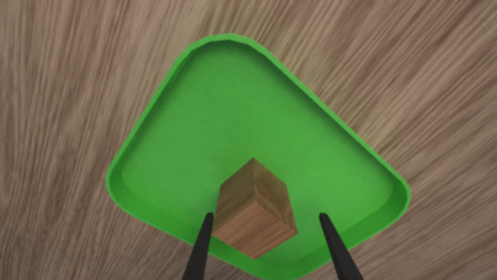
Q1. what's the forward distance to the tray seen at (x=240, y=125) from the fingertips along the approach axis
A1. 2.7 cm.

Q2. The block relative to the end effector axis, up/down, as seen from the wrist camera?
A2. Up: 2.2 cm.

Q3. Which side would I find the tray on relative to my fingers, left or right?
A3. Left.

